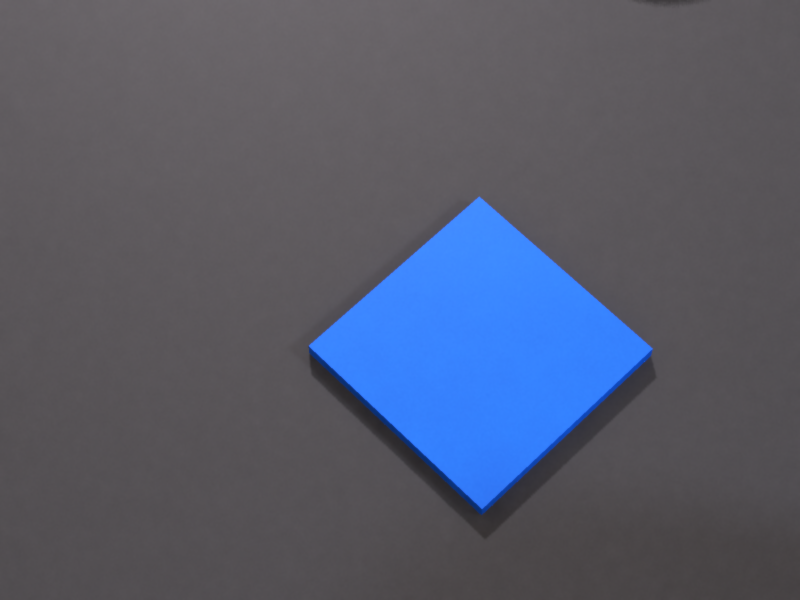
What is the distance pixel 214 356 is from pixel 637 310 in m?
0.10

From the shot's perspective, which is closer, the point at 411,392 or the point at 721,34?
the point at 411,392

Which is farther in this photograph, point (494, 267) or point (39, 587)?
point (494, 267)

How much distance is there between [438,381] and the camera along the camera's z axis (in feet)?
1.55

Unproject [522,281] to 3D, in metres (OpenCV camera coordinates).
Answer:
(0.028, -0.004, 0.483)

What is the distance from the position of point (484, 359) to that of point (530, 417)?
0.056 feet

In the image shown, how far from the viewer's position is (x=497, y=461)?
463 millimetres

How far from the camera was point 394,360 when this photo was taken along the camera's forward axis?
474 millimetres

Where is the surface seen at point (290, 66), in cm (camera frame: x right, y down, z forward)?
(-2.6, -5.6, 51.2)

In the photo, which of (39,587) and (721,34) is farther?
(721,34)

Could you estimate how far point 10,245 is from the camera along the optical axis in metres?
0.49

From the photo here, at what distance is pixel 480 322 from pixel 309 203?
5.1 centimetres

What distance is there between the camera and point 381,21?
20.40 inches

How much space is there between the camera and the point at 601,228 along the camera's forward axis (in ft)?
1.62

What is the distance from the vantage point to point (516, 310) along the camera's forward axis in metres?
0.48

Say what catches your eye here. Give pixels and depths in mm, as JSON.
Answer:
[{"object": "tile", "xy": [480, 354], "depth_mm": 475}]

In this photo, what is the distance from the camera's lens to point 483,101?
0.51 m

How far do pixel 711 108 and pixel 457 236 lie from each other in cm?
7.1
